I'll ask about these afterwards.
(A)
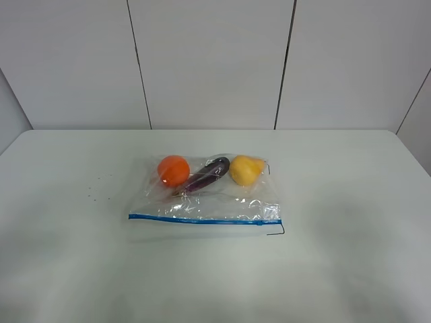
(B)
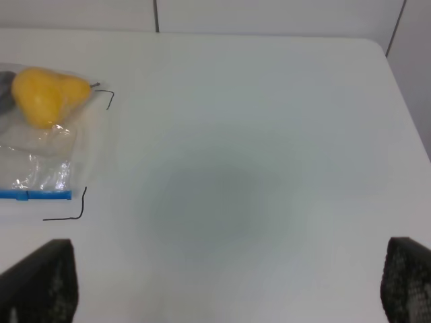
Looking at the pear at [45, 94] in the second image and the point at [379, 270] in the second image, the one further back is the pear at [45, 94] in the second image.
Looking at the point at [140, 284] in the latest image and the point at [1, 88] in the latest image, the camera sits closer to the point at [140, 284] in the latest image.
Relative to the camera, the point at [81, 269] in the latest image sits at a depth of 0.396m.
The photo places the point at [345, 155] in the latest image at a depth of 0.501m.
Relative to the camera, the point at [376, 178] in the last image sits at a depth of 0.477m.
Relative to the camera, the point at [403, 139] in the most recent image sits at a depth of 0.521m.
